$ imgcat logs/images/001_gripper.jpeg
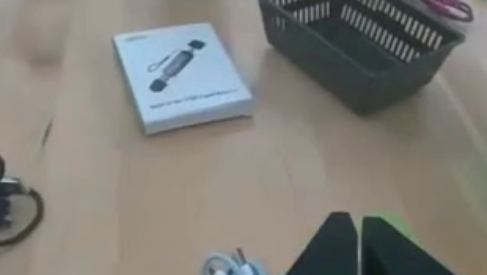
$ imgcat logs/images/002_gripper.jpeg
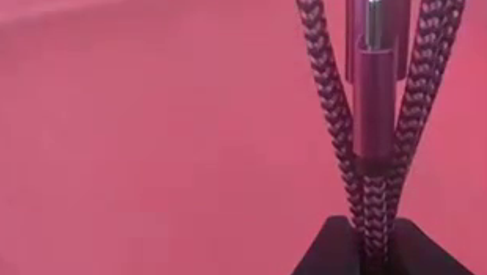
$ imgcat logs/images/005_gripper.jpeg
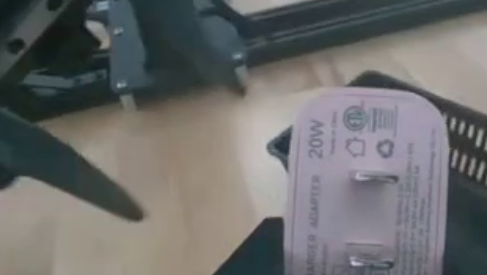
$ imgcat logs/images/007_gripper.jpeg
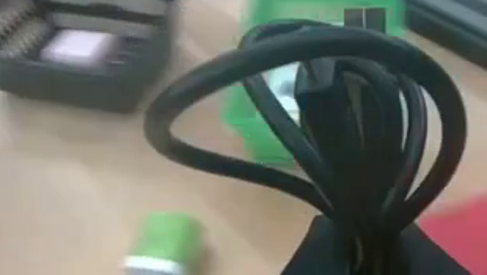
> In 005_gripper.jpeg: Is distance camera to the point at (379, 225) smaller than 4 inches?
Yes
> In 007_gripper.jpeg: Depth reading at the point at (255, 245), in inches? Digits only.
12.9
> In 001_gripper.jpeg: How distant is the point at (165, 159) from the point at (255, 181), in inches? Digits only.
2.6
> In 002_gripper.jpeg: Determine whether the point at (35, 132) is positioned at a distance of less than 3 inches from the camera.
No
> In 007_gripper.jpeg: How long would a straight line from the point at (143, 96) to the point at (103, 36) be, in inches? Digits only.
2.7
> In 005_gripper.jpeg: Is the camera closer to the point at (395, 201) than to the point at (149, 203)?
Yes
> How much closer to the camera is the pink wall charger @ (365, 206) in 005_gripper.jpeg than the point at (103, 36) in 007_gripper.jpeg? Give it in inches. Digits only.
14.4
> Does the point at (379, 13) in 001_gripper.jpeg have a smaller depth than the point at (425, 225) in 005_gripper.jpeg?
No
